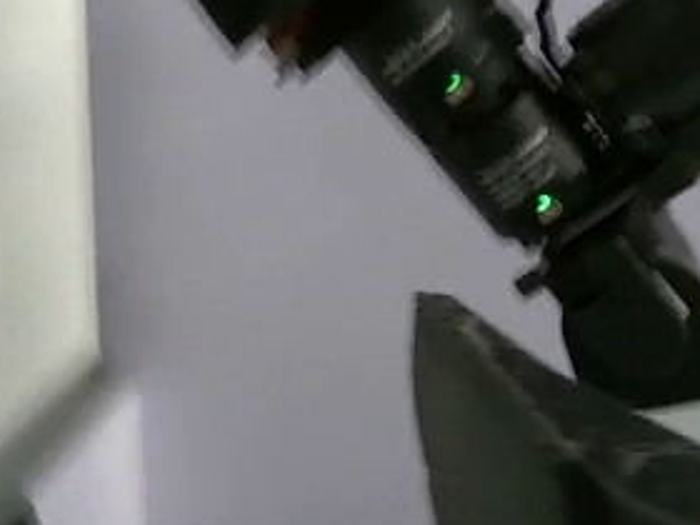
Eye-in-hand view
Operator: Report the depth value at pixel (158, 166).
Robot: 75.1 centimeters
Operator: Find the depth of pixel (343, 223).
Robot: 74.1 centimeters
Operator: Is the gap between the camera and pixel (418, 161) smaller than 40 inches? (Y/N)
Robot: Y
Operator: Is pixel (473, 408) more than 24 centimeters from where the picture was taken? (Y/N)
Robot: N
